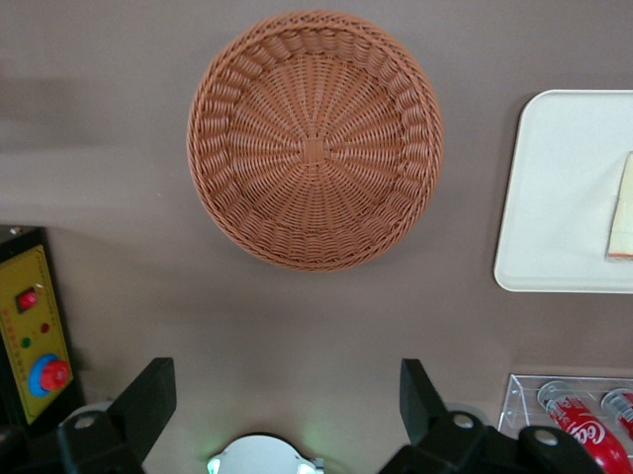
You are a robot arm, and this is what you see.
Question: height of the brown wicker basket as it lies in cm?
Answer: Around 6.1 cm

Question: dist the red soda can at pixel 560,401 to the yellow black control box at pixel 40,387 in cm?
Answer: Around 75.1 cm

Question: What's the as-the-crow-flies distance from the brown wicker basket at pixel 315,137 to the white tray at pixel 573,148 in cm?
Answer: Around 32.5 cm

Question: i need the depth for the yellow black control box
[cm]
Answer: Around 53.6 cm

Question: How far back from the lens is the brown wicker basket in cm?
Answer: Around 47.8 cm

